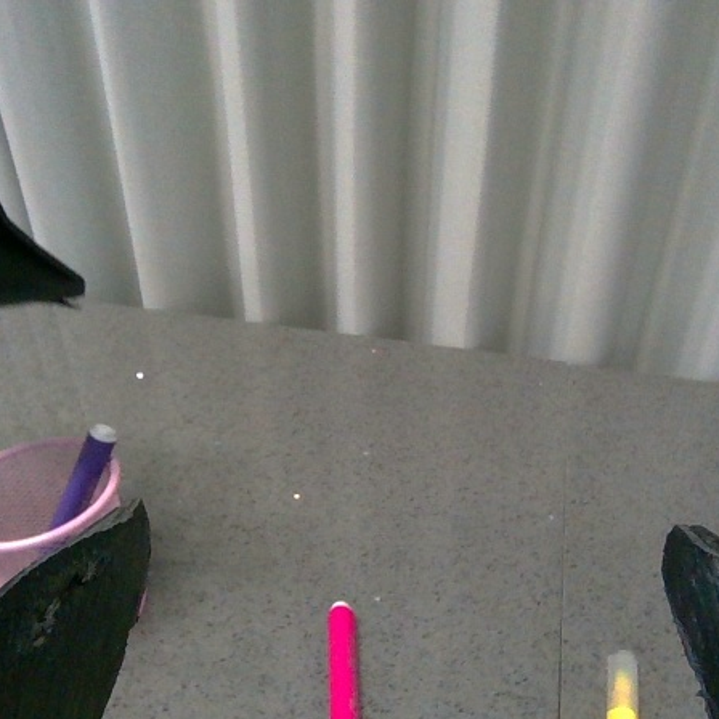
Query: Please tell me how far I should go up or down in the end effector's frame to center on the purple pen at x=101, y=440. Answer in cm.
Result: The TCP, moving up or down in the gripper's own frame to center on the purple pen at x=101, y=440, needs to go 12.6 cm down.
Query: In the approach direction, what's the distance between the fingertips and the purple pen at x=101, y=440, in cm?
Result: The approach depth from the fingertips to the purple pen at x=101, y=440 is about 21.0 cm.
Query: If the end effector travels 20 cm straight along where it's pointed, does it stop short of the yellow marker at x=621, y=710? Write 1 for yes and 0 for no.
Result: 0
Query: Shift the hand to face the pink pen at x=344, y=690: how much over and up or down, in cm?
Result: To aim the arm at the pink pen at x=344, y=690, jog it 1.5 cm left and 23.1 cm down.
